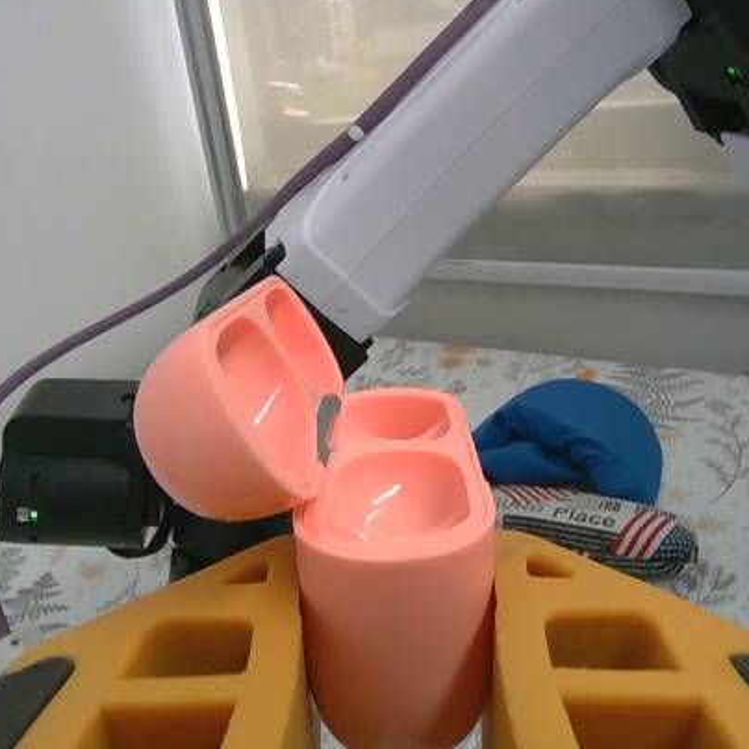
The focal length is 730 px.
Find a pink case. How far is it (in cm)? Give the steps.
Pixel: (395, 521)
Edge pixels: (217, 311), (486, 696)
Apparent size = √((486 − 217)² + (696 − 311)²) = 470 px
Actual size ≈ 4.6 cm
Distance = focal length × actual size ÷ apparent size = 730 × 4.6 ÷ 470 = 7.1 cm
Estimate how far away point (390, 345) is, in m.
0.874
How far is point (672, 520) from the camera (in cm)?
48.9
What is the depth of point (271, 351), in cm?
9.0
